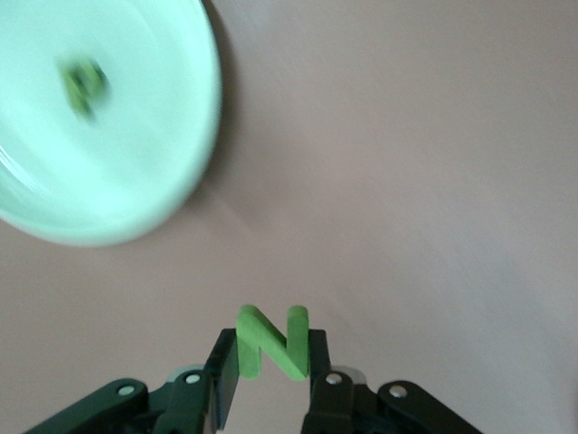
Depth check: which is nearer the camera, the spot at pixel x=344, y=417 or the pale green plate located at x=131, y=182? spot at pixel x=344, y=417
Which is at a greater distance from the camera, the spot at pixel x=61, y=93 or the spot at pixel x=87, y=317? spot at pixel x=87, y=317
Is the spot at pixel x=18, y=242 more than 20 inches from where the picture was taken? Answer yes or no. no
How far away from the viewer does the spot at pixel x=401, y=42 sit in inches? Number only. 8.5
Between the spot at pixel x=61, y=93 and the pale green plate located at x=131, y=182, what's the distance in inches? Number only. 2.8
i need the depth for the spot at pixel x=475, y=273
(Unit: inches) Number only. 9.6
